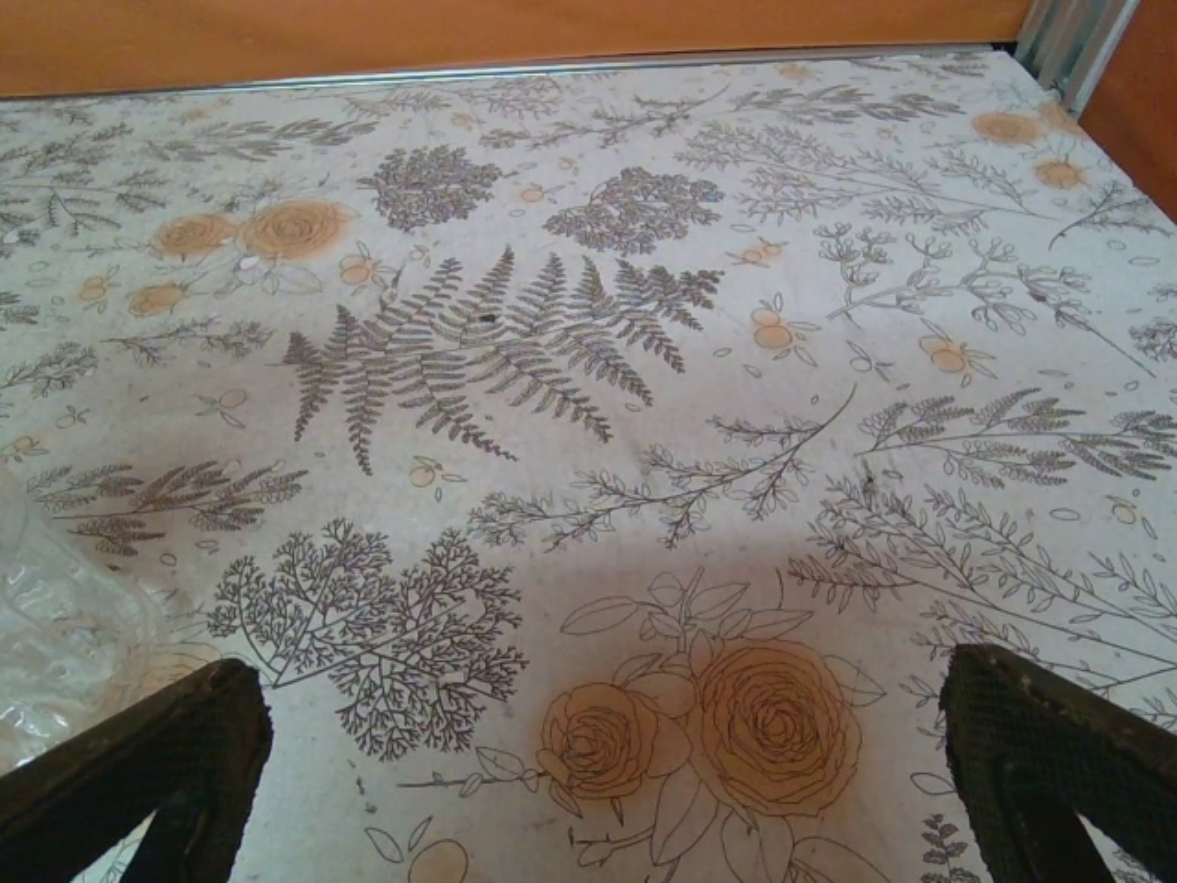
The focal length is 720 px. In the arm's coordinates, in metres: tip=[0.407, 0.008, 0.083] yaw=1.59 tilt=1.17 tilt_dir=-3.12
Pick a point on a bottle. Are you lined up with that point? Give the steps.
Bottle: pixel (79, 626)
Spot straight below the gripper: (608, 822)
Gap right in the picture ≈ -0.116 m
Gap up in the picture ≈ 0.035 m
Picture right, in the arm's axes = (cos(yaw), sin(yaw)) = (cos(1.59), sin(1.59)) = (-0.019, 1.000)
Picture up, in the arm's axes = (-sin(yaw), cos(yaw)) = (-1.000, -0.019)
Move = gap right · picture right + gap up · picture up = -0.116 · (-0.019, 1.000) + 0.035 · (-1.000, -0.019) = (-0.033, -0.117) m
New position = tip + move = (0.407, 0.008) + (-0.033, -0.117) = (0.374, -0.109) m
Length of the move = √((-0.033)² + (-0.117)²) = 0.122 m
Lined up (within 0.02 m)? 0.122 ≥ 0.02, so no
